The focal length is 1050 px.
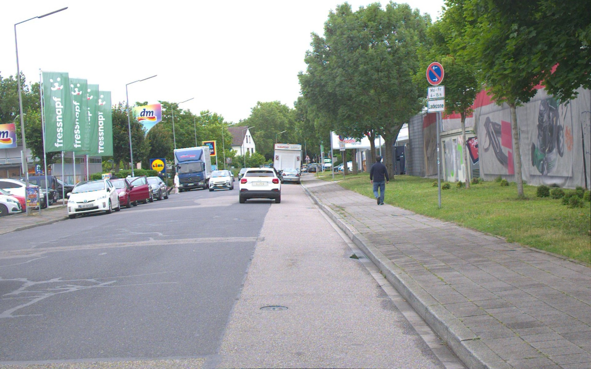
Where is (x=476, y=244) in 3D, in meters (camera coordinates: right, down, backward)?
(2.93, 1.01, -16.90)

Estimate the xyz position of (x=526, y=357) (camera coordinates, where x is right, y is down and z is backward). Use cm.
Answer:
(167, 126, -757)

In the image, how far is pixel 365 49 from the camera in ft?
191

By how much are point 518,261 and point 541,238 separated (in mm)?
2512

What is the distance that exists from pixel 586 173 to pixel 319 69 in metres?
32.1

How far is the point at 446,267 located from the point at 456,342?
5.21 meters

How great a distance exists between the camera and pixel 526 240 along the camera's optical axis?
1644cm

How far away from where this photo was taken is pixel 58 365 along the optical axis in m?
8.14

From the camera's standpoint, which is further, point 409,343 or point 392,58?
point 392,58

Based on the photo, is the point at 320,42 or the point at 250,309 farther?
the point at 320,42

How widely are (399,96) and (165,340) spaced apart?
1941 inches

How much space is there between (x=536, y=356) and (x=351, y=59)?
52.5 metres

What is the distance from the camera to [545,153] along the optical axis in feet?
120

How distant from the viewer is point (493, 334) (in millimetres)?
8547

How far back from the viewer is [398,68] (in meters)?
57.3

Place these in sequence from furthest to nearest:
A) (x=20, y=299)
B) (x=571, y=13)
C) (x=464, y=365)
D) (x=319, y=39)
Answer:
1. (x=319, y=39)
2. (x=571, y=13)
3. (x=20, y=299)
4. (x=464, y=365)

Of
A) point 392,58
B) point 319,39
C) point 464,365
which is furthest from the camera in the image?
point 319,39

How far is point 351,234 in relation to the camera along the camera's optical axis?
23.9 m

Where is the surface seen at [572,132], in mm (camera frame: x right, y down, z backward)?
(8718, -1499, -32943)

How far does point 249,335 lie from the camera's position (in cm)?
951

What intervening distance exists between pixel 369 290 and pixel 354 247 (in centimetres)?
699

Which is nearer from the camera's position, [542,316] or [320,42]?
[542,316]

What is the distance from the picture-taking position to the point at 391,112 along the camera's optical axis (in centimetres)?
5811
